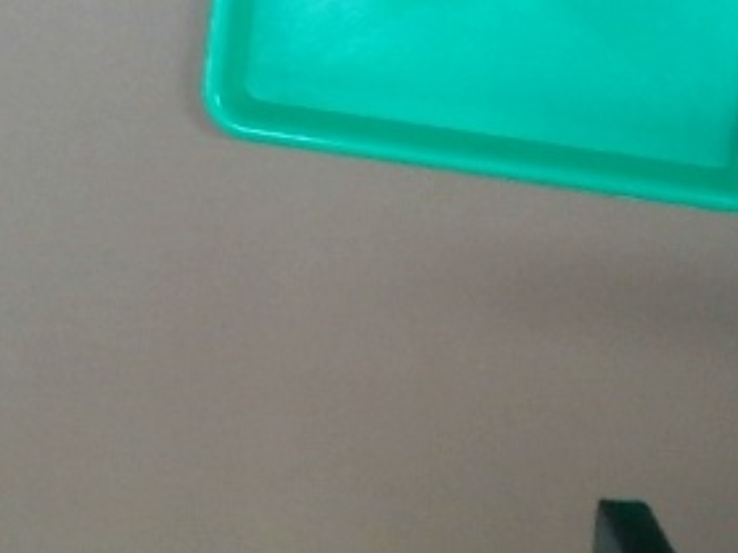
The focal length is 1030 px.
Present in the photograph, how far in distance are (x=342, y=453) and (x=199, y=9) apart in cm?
29.2

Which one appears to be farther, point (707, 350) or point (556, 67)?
point (707, 350)

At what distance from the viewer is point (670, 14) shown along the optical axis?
22.85 inches

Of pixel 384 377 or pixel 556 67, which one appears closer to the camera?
pixel 556 67

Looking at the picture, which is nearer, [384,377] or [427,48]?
[427,48]

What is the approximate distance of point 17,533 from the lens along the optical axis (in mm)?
697

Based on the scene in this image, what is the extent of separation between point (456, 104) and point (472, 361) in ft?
0.525

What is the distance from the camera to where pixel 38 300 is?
0.648m

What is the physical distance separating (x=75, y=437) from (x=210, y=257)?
153mm

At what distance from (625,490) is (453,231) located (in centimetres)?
20.1

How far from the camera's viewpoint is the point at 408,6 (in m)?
0.587

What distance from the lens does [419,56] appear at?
596mm

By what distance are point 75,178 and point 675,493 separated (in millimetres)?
424

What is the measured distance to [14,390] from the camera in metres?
0.667

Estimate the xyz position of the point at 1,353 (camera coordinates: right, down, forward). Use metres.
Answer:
(-0.235, 0.048, 0.660)

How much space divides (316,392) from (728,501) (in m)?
0.269

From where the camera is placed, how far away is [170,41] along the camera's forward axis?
597 mm

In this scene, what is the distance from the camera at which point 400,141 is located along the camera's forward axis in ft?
1.953

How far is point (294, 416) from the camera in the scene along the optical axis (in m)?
0.663

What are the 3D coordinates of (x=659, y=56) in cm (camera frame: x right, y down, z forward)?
(16.9, -12.8, 58.8)

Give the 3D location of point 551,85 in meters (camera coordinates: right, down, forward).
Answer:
(0.107, -0.113, 0.596)
